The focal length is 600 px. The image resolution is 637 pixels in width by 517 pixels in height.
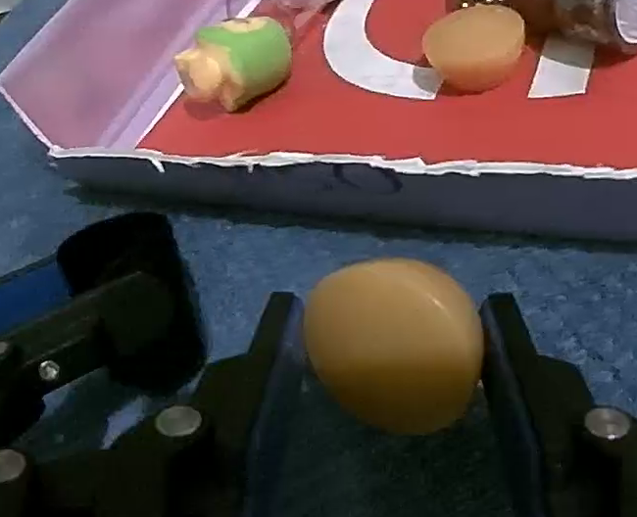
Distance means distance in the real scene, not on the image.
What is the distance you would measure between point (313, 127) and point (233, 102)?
0.04 m

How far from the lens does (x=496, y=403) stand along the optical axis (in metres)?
0.10

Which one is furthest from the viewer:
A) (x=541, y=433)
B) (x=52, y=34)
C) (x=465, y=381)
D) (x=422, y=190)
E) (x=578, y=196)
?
(x=52, y=34)

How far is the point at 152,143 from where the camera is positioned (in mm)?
266

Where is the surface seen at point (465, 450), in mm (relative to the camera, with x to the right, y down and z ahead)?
(34, 47, 138)

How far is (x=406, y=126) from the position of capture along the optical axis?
207 millimetres

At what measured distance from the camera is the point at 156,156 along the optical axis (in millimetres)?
189

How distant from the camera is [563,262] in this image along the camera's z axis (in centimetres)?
15.3

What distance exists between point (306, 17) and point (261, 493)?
0.768ft

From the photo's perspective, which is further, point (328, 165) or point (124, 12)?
point (124, 12)

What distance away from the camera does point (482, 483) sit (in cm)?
13.1

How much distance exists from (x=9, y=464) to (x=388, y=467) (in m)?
0.10

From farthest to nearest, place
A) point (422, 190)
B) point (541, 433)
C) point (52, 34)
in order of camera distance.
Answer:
point (52, 34), point (422, 190), point (541, 433)

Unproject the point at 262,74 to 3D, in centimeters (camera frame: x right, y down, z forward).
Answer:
(-2.4, -7.4, 23.5)

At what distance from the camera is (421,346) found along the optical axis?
4.12 inches

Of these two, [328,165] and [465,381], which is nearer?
[465,381]

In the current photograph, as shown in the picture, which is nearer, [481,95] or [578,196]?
[578,196]

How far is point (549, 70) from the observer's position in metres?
0.19

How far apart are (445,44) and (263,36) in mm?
76

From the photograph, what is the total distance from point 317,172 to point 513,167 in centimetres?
5.4

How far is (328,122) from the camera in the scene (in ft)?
0.74

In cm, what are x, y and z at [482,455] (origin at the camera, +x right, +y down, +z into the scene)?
(3.8, 4.8, 13.5)

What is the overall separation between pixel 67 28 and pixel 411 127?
172 mm
